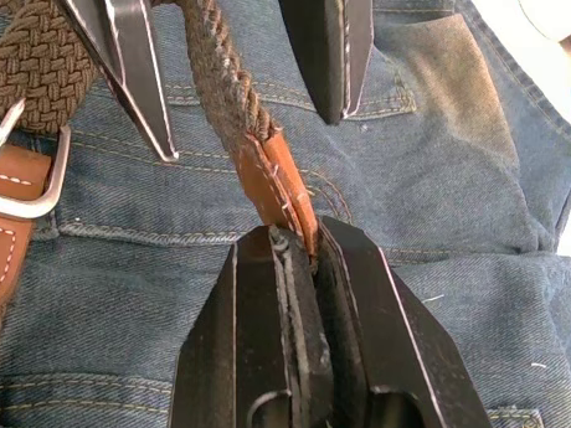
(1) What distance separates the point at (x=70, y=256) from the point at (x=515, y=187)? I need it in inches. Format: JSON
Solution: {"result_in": 9.1}
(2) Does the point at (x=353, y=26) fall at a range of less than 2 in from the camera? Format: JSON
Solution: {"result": false}
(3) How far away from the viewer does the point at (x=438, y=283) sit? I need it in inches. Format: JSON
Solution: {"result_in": 8.2}
